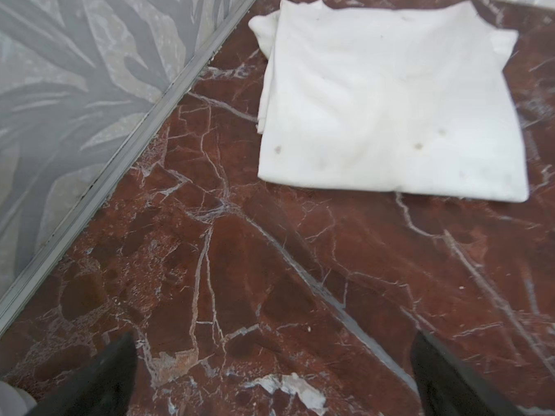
Operator: I'm checking: the point at 381,271 further than 400 mm from the camera?
Robot: no
Operator: What's the distance from my viewpoint to the point at 320,79, in millimetres? Tell me briefly.
Robot: Its depth is about 266 mm.
Operator: Does the point at 526,319 lie beyond 90 mm of the camera?
Robot: yes
Operator: Check: the point at 374,306 nearer than 160 mm to camera?
Robot: no
Operator: I'd like to know the distance between the point at 374,306 and the point at 381,271. (in millimetres) Tell me briefly.
Robot: 26 mm
